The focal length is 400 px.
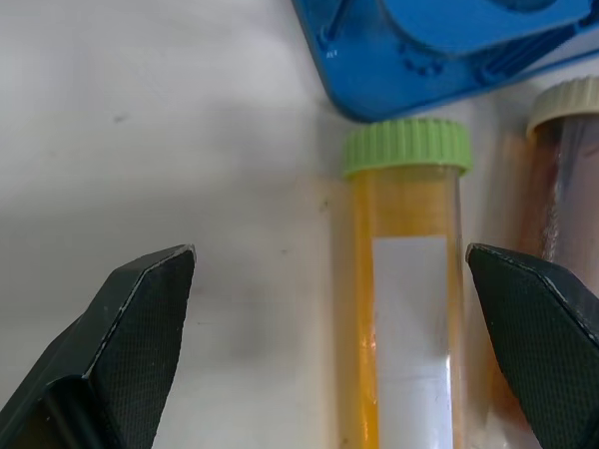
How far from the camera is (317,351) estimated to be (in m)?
0.125

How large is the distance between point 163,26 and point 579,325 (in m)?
0.142

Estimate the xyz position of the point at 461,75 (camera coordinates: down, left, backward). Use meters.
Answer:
(-0.054, -0.058, -0.141)

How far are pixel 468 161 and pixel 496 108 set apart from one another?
0.160ft

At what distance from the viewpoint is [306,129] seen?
0.136 metres

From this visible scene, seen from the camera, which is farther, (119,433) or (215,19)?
(215,19)

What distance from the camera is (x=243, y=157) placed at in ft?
0.428

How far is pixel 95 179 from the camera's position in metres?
0.121

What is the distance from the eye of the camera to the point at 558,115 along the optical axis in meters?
0.124

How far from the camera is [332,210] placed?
0.134m

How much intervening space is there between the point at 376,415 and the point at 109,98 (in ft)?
0.413

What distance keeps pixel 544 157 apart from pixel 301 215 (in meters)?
0.081

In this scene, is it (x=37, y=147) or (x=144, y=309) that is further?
(x=37, y=147)

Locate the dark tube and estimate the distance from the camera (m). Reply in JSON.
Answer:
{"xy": [576, 172], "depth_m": 0.121}

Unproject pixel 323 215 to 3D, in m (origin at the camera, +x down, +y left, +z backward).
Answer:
(-0.003, -0.008, -0.133)

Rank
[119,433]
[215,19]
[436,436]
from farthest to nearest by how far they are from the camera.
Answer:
[215,19], [436,436], [119,433]

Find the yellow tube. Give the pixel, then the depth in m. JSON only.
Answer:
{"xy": [408, 282], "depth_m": 0.107}

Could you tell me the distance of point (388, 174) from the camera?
11.3 centimetres

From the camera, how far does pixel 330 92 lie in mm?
133
